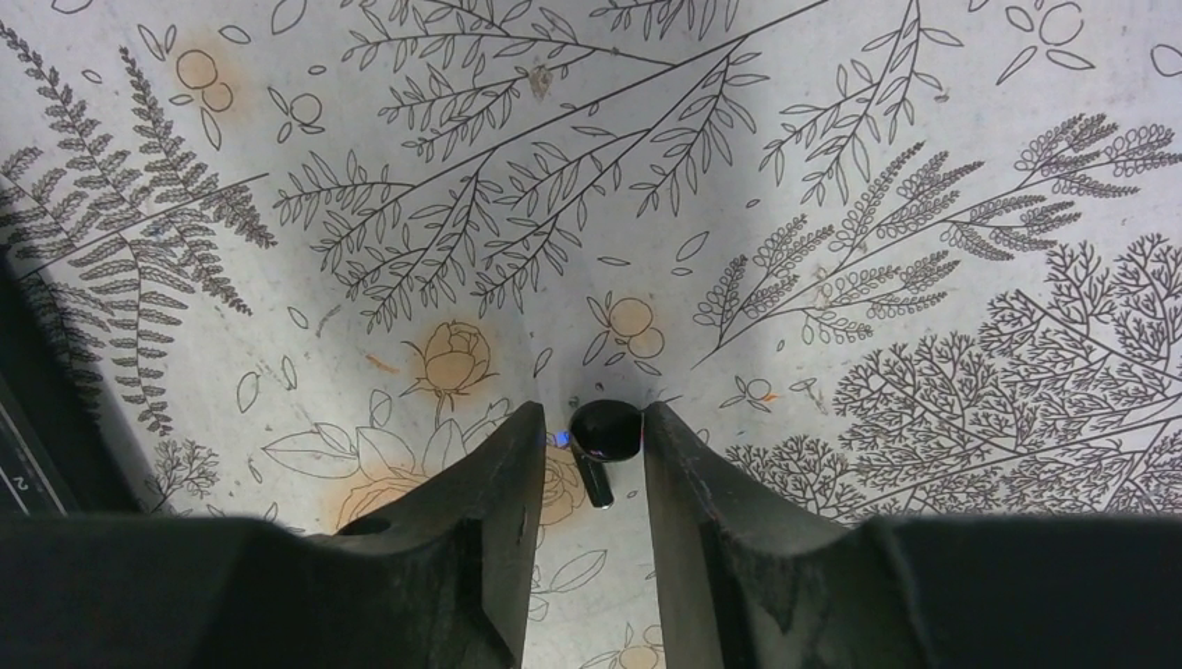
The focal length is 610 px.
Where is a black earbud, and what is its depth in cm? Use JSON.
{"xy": [605, 421], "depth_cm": 14.9}
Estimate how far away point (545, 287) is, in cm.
14.2
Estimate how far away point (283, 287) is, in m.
0.144
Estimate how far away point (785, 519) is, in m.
0.077
